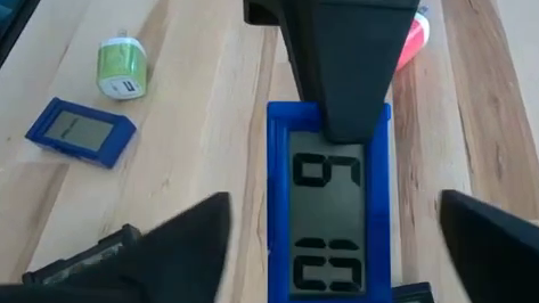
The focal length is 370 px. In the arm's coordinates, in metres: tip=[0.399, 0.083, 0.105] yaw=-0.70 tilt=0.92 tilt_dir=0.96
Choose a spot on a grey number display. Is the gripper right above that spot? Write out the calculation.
Grey number display: at (328, 220)
Spot straight below the gripper: (344, 203)
Gap right in the image: about -0.005 m
Gap up in the image: about -0.010 m
Image right, in the arm's axes = (cos(yaw), sin(yaw)) = (cos(-0.70), sin(-0.70)) = (0.765, -0.644)
Image up, in the arm's axes = (-sin(yaw), cos(yaw)) = (0.644, 0.765)
Move = gap right * image right + gap up * image up = -0.005 * (0.765, -0.644) + (-0.010) * (0.644, 0.765) = (-0.010, -0.004) m
Target = tip + move = (0.399, 0.083) + (-0.010, -0.004) = (0.389, 0.079) m
Distance to move = sqrt((-0.010)^2 + (-0.004)^2) = 0.011 m
Lined up (within 0.02 m)? 0.011 < 0.02, so yes
